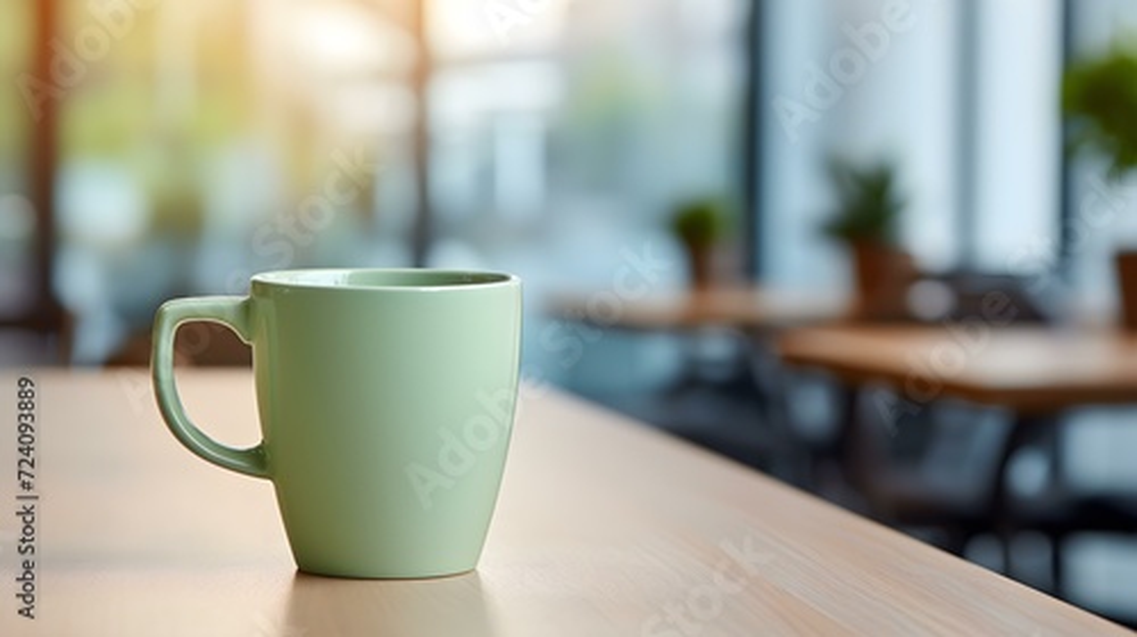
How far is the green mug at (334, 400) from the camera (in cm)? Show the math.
Edges: (156, 402), (518, 402)
True span ≈ 14.9 cm
Span in pixels = 518 - 156 = 362 px
Focal length ≈ 1770 px
Depth = focal length · true span / span in pixels = 1770 · 14.9 / 362 = 72.9 cm
